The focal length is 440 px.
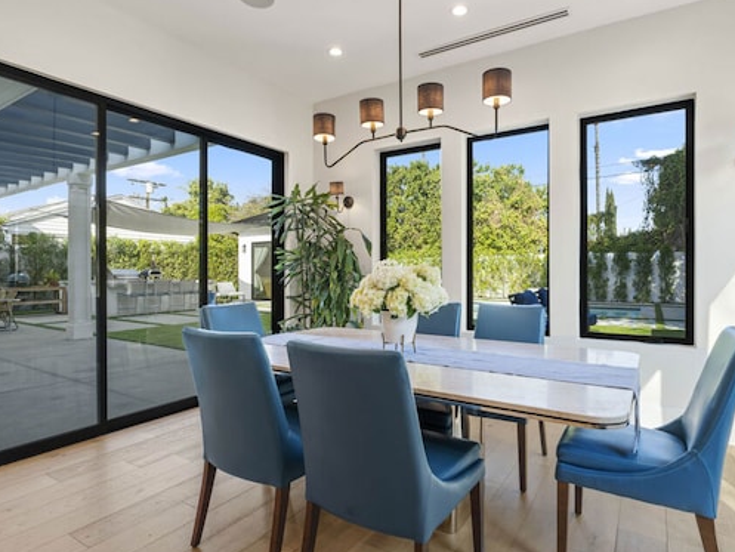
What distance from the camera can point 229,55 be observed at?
156 inches

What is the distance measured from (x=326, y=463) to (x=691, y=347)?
9.72 ft

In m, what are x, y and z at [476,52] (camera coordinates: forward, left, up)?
(3.77, -0.96, 1.94)

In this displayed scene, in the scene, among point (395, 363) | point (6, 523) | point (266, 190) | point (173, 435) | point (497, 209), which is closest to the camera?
point (395, 363)

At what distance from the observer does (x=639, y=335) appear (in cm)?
333

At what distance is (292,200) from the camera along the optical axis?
4408 millimetres

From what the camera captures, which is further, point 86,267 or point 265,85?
point 265,85

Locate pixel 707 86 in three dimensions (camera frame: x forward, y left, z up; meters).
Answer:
(2.95, -2.40, 1.33)

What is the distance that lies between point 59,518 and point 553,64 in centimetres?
439

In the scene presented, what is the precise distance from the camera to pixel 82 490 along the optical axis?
8.30 ft

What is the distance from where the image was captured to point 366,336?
2.83 meters

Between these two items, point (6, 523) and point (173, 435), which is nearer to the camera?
point (6, 523)

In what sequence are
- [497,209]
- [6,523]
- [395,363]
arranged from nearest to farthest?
[395,363], [6,523], [497,209]

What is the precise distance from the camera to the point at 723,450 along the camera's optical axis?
1.46 metres

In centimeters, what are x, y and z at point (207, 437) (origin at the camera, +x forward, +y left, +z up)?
(193, 67, -68)

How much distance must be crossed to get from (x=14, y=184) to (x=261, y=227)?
6.80ft

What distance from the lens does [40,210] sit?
3.10 meters

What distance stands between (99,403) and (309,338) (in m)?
1.80

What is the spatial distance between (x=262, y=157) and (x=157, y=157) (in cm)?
117

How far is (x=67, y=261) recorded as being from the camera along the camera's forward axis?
324 cm

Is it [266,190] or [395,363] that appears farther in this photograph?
[266,190]

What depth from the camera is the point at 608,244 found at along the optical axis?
3450mm

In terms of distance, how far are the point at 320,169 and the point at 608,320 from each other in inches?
131
